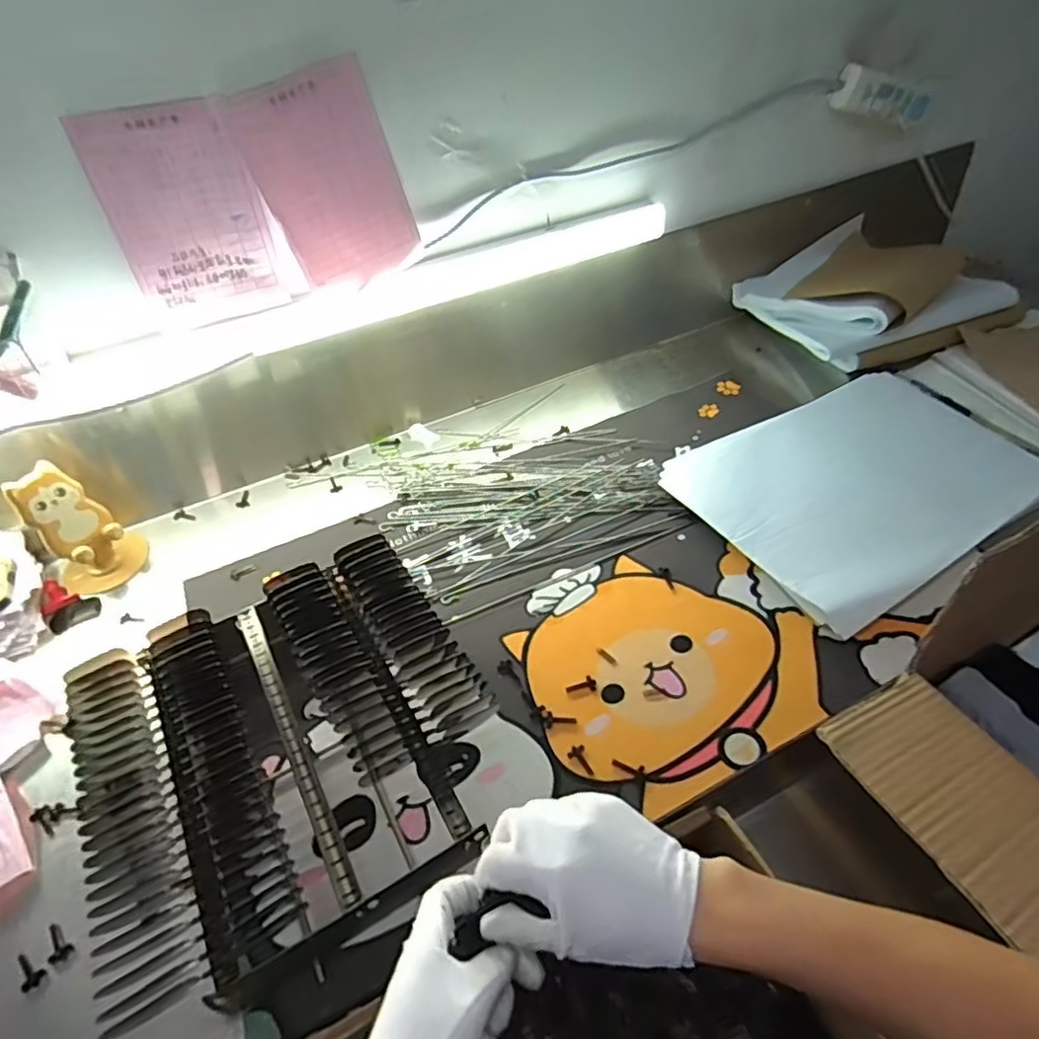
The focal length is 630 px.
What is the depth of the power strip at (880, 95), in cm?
86.7
